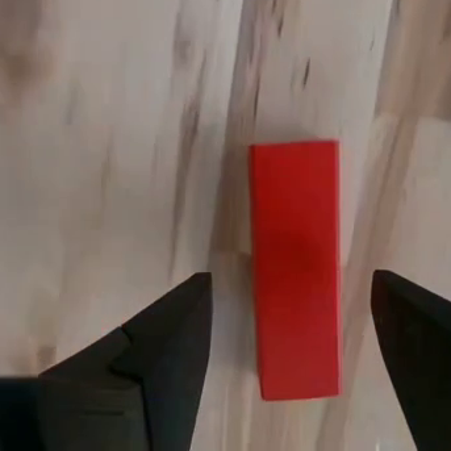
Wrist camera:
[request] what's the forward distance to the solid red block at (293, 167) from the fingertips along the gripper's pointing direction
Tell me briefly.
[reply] The solid red block at (293, 167) is 0.7 inches ahead.
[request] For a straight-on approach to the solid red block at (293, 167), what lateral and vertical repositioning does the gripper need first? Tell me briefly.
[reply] Translate 0.0 inches left and 1.1 inches up.
